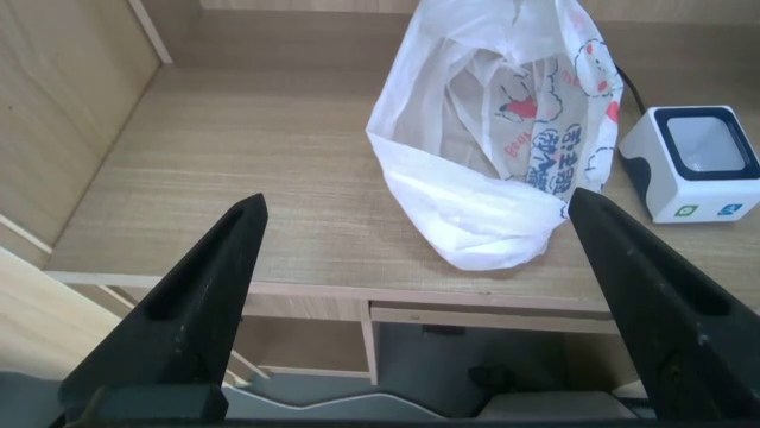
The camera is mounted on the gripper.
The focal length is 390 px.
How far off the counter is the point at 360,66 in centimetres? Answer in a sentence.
Relative to the counter, the height of the point at 360,66 is 0.0cm.
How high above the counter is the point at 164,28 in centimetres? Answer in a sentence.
The point at 164,28 is 4.0cm above the counter.
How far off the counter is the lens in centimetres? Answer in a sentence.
The camera is 35.0cm above the counter.
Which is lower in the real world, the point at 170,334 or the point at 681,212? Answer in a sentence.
The one that's lower is the point at 681,212.
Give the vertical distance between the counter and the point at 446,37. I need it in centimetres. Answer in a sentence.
Measured up from the counter, the point at 446,37 is at 5.7cm.
